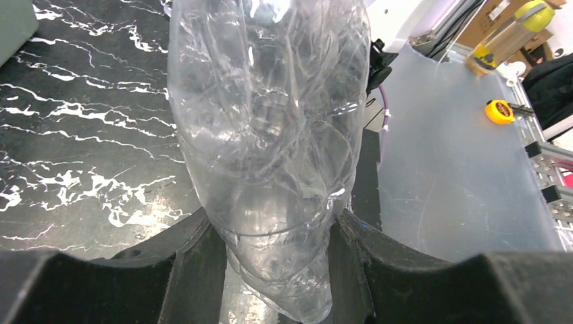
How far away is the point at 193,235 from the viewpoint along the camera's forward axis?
0.09m

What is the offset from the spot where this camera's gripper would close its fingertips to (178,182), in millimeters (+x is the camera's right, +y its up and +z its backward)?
(-133, -6, -234)

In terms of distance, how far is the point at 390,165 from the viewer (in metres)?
0.51

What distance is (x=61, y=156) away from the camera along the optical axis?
35.5 cm

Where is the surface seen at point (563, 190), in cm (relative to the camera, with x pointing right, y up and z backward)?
(56.9, -5.1, -58.2)

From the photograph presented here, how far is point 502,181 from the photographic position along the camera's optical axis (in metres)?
0.58

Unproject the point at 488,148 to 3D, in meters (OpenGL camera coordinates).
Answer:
(0.437, 0.034, -0.610)

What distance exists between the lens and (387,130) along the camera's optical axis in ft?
1.78

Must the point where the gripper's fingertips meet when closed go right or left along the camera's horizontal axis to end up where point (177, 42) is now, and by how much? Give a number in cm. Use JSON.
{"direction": "left", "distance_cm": 2.7}

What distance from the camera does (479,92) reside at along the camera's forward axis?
70.4 centimetres

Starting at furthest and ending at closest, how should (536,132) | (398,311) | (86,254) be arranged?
(536,132)
(86,254)
(398,311)

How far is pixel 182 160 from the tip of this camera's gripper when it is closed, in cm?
28.5

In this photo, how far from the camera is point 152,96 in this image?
43.4 centimetres

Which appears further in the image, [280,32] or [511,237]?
[511,237]

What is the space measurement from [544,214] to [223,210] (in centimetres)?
72.0

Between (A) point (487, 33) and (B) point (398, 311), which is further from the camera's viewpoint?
(A) point (487, 33)

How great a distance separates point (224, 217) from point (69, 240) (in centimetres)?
31.5

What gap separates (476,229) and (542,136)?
0.40 metres

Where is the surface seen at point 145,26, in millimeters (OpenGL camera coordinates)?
(-231, 236, -494)

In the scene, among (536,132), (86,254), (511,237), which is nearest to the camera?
(86,254)

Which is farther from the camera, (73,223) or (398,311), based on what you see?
(73,223)

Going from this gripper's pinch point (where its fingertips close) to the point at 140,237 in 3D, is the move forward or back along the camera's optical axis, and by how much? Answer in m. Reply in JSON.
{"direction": "forward", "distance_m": 0.190}

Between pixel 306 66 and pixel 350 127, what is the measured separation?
0.03 metres

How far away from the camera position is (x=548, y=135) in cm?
83.3

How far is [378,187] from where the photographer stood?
474 mm

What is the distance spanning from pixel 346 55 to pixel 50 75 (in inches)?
18.63

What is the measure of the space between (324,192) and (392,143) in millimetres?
476
